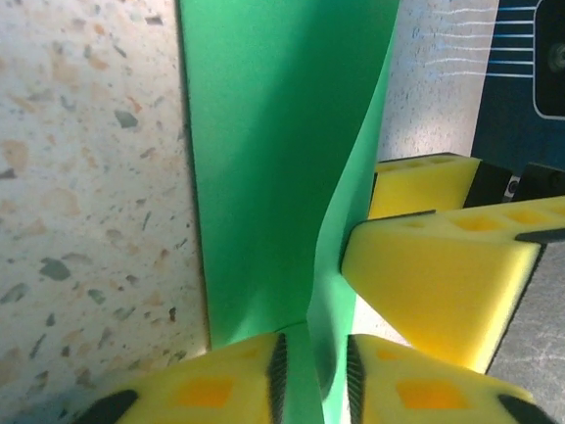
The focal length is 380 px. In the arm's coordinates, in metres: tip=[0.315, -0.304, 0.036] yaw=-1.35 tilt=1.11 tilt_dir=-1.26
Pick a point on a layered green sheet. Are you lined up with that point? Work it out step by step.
Layered green sheet: at (286, 53)
Spot straight below the gripper: (251, 328)
Error right in the picture ~ 0.020 m
Error up in the picture ~ 0.068 m
Picture right, in the arm's axes = (cos(yaw), sin(yaw)) = (cos(-1.35), sin(-1.35)) = (0.219, -0.976)
Picture up, in the arm's axes = (-sin(yaw), cos(yaw)) = (0.976, 0.219)
Move = error right * picture right + error up * picture up = 0.020 * (0.219, -0.976) + 0.068 * (0.976, 0.219) = (0.071, -0.005) m
Goal = tip + move = (0.315, -0.304) + (0.071, -0.005) = (0.386, -0.309) m
Distance to move = sqrt(0.071**2 + (-0.005)**2) = 0.071 m
Lined up (within 0.02 m)? 0.071 >= 0.02, so no
